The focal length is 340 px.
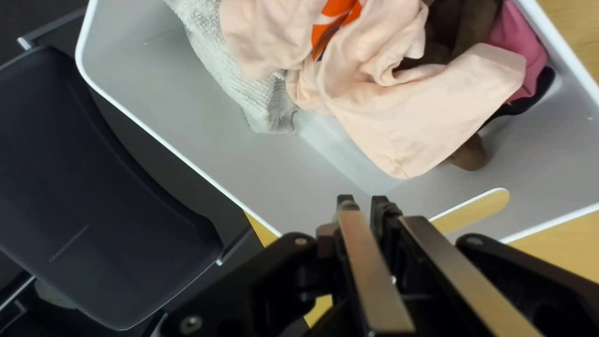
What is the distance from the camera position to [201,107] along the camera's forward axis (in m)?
0.399

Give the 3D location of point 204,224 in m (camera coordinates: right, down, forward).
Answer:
(-0.224, 0.124, 0.791)

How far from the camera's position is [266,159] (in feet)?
1.398

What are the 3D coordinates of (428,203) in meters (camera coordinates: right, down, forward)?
(0.152, 0.039, 0.411)

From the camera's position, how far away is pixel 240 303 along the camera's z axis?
86mm

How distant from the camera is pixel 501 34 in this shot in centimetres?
28.5

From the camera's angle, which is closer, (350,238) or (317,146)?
(350,238)

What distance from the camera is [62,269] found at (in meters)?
0.647

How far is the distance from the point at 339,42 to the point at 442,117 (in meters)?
0.108

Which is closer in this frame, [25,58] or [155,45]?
[155,45]

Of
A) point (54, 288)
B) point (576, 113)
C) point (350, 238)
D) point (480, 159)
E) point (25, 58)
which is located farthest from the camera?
point (54, 288)

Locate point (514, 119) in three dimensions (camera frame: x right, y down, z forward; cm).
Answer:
(22.2, -5.4, 35.8)

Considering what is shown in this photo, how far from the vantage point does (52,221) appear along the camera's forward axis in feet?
2.090

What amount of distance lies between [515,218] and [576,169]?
0.062 metres

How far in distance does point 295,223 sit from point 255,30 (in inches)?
8.58

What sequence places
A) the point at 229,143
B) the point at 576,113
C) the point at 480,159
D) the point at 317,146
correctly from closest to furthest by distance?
1. the point at 576,113
2. the point at 480,159
3. the point at 229,143
4. the point at 317,146

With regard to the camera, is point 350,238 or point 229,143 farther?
point 229,143

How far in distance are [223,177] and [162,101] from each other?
10.5 centimetres

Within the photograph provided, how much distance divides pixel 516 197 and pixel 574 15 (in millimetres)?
179

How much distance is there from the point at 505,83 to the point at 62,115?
27.34 inches

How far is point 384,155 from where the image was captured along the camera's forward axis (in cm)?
32.6

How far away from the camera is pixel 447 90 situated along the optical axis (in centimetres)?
27.7

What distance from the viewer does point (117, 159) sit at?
70.7 cm
